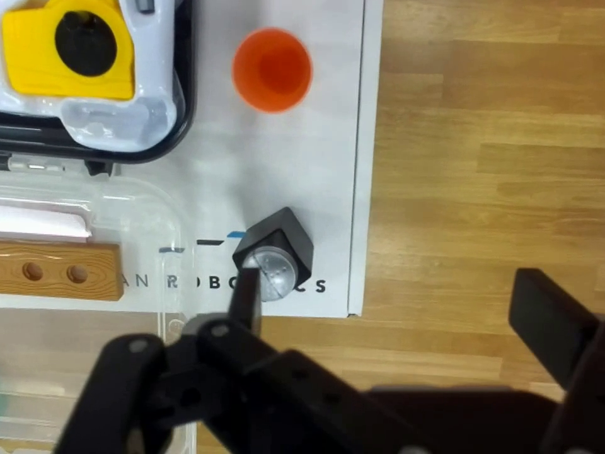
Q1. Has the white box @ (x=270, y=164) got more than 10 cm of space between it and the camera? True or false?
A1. True.

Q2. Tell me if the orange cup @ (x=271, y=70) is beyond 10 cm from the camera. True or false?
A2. True.

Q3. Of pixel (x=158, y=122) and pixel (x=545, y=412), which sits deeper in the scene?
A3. Pixel (x=158, y=122).

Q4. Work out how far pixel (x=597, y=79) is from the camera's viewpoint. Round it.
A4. About 37 cm.

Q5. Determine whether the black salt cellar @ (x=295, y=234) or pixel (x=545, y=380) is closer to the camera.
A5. The black salt cellar @ (x=295, y=234).

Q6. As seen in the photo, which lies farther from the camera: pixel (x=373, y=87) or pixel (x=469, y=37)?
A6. Pixel (x=469, y=37).

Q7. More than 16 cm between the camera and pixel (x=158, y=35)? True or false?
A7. True.

